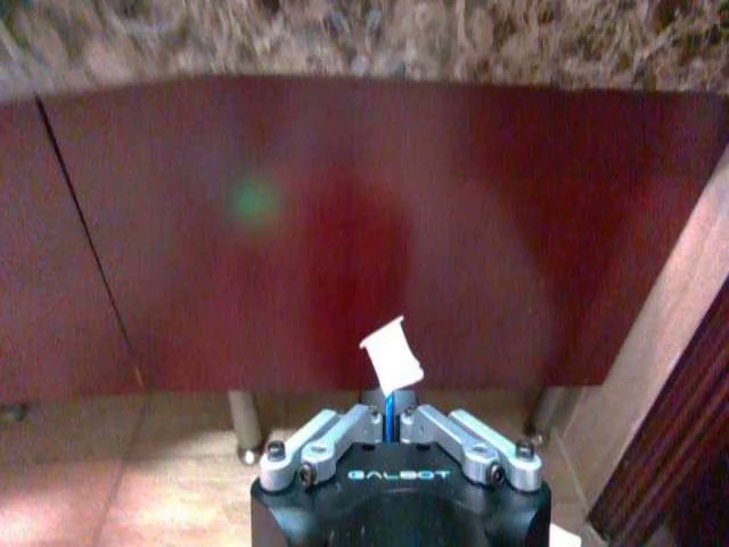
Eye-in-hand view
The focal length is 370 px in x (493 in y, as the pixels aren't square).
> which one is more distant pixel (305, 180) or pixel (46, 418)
pixel (46, 418)
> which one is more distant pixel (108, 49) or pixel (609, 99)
pixel (609, 99)
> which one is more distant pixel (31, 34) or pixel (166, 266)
pixel (166, 266)
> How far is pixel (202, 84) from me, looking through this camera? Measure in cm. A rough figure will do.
approximately 37 centimetres
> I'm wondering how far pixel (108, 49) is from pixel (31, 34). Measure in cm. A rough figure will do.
approximately 4 centimetres
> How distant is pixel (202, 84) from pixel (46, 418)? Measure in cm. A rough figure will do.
approximately 72 centimetres
